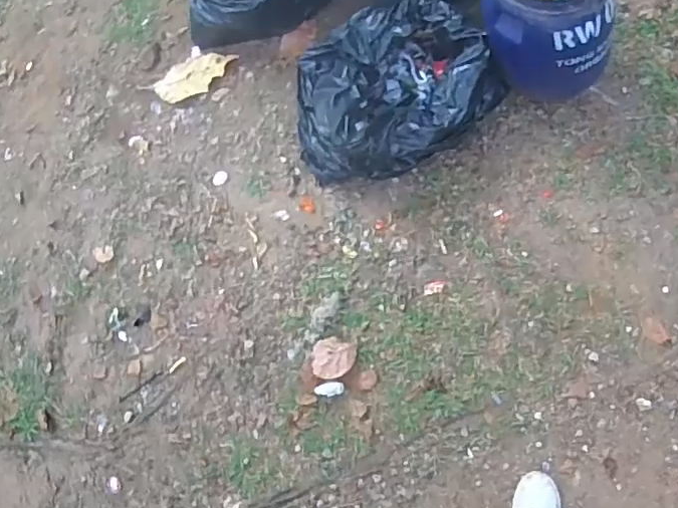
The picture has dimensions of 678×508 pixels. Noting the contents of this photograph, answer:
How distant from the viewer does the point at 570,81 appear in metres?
1.50

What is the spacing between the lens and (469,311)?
1.54 metres

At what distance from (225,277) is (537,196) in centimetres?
91.8

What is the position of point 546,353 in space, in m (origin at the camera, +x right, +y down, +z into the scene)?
(0.507, 0.237, 1.436)

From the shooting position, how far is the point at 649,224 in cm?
147.4

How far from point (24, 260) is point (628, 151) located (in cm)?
209.7

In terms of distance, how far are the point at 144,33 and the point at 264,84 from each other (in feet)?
2.40

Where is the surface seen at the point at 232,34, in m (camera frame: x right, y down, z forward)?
(-0.414, -0.822, 2.177)

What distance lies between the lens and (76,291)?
2004 millimetres

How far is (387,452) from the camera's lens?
4.887ft

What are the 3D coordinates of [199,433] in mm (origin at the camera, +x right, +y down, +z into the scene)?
(-407, 488, 1667)

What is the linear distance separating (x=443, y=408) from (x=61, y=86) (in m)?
2.10

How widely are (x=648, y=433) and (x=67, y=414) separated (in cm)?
175.8

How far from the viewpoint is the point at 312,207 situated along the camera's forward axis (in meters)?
1.81

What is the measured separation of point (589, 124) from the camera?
1.62m

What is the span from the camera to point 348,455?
1513 millimetres

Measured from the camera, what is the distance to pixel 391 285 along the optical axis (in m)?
1.63
